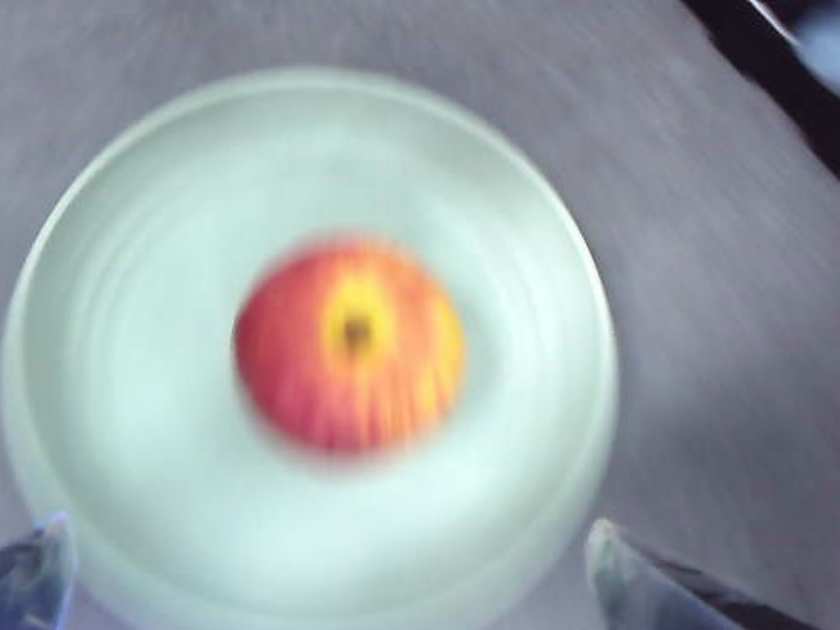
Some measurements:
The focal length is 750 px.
Operator: Horizontal and vertical move so the jaws point at the green plate at (262, 557)?
A: right by 0.026 m / down by 0.075 m
B: left by 0.026 m / down by 0.075 m
C: left by 0.026 m / up by 0.075 m
D: right by 0.026 m / up by 0.075 m
Robot: B
